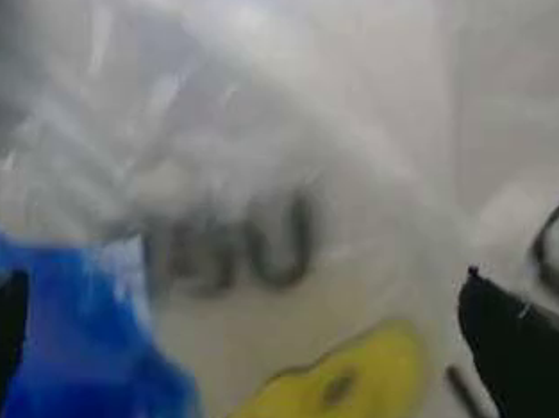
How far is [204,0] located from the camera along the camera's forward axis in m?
0.20

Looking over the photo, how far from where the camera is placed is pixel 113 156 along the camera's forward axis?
204mm

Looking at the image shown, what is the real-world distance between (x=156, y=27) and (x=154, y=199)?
0.152ft

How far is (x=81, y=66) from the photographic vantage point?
0.624 ft

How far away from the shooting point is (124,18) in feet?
0.61

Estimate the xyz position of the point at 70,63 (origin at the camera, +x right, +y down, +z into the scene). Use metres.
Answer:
(-0.069, -0.036, 0.189)

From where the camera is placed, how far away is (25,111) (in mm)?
188

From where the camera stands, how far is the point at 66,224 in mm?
206

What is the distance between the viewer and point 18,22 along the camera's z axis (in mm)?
178

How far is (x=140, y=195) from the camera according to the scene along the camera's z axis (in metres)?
0.21

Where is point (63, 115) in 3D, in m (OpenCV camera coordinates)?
(-0.074, -0.024, 0.194)

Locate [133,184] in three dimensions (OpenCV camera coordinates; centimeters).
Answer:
(-5.3, -0.6, 20.8)

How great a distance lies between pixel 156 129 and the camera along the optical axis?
0.20 m
